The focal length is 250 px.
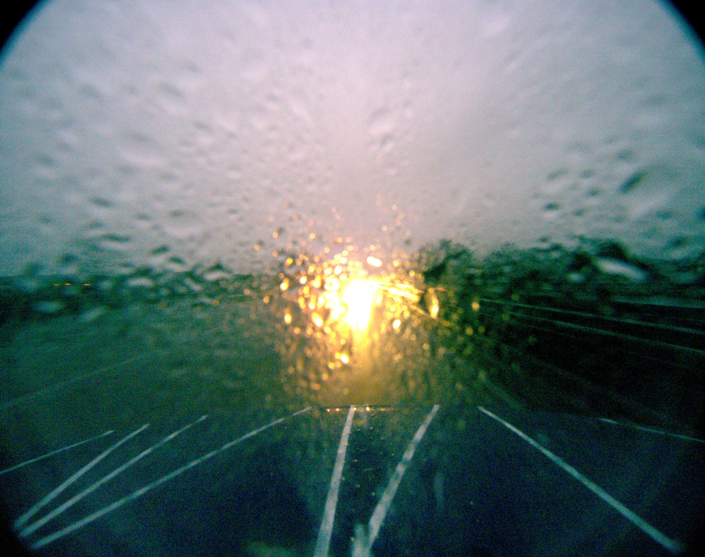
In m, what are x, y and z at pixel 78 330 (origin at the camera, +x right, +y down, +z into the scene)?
(-11.21, 1.98, 10.07)

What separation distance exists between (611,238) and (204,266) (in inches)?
2708

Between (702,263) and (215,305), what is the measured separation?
132 meters

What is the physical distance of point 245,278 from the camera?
77.0m

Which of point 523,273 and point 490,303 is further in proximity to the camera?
point 523,273

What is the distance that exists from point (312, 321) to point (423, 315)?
184 inches

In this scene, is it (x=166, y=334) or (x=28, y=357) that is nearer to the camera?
(x=28, y=357)

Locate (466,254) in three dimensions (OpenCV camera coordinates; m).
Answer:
(22.52, -5.32, 49.58)

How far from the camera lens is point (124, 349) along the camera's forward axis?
6764 mm

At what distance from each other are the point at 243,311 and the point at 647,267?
50.5 m

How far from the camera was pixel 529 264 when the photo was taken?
74.1 metres

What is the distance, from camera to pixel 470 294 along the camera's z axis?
28.9 feet

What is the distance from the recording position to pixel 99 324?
450 inches

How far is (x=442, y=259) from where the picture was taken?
6013 cm

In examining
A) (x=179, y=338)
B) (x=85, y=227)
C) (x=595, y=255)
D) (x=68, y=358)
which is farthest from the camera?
(x=595, y=255)

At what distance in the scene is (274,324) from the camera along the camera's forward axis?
9.70 meters

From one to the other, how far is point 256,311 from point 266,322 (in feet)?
14.4

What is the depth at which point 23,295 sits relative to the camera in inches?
683

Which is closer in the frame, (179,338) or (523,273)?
(179,338)

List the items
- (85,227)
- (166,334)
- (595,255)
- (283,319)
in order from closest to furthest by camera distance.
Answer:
(166,334) → (283,319) → (85,227) → (595,255)

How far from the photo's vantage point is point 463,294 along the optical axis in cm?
941

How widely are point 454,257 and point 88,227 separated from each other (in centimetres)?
5217

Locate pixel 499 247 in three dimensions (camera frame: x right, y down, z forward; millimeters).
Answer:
(44902, -10487, 76407)
